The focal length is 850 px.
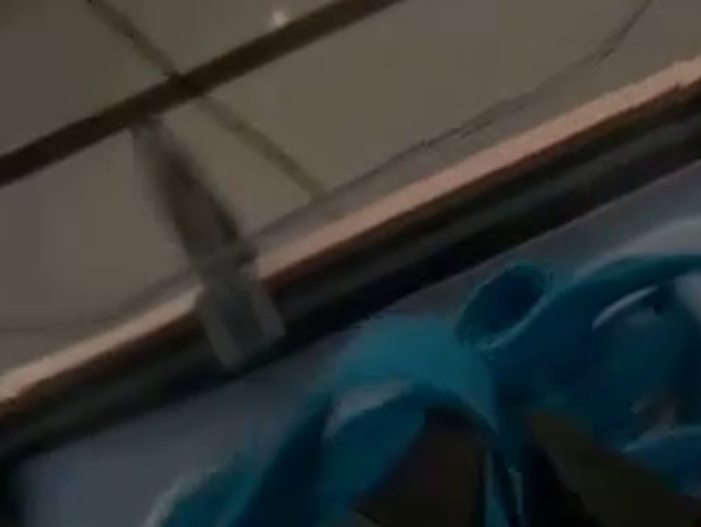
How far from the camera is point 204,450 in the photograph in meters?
0.28

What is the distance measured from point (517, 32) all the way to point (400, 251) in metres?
1.26

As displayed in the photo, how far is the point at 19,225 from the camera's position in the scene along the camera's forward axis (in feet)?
5.03

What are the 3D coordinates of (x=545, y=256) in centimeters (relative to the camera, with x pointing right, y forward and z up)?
(6.6, 27.9, 0.2)

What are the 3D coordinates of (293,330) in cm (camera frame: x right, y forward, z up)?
(-1.8, 28.1, -2.2)

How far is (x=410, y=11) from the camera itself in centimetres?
153.5

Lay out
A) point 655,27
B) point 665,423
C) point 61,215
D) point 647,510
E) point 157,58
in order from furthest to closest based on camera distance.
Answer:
1. point 157,58
2. point 61,215
3. point 655,27
4. point 665,423
5. point 647,510

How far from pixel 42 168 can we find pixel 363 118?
596 millimetres

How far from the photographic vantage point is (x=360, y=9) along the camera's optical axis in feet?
5.17

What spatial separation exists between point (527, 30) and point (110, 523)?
132.4cm

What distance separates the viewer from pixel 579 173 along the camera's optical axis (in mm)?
281

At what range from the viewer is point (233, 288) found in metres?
0.28

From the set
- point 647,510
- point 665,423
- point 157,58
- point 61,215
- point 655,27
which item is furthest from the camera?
point 157,58

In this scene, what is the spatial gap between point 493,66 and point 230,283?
1232mm

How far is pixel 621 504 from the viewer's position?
0.07m

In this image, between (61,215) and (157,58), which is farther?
(157,58)

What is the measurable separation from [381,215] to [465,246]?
3.1cm

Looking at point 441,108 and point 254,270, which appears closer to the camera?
point 254,270

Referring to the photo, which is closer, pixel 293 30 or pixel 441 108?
pixel 441 108

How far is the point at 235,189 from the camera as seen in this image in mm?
1444

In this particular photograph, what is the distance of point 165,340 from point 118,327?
0.79 inches

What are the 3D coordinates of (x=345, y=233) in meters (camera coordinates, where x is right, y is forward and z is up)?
(-0.001, 0.291, 0.010)

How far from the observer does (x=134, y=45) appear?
1.68m
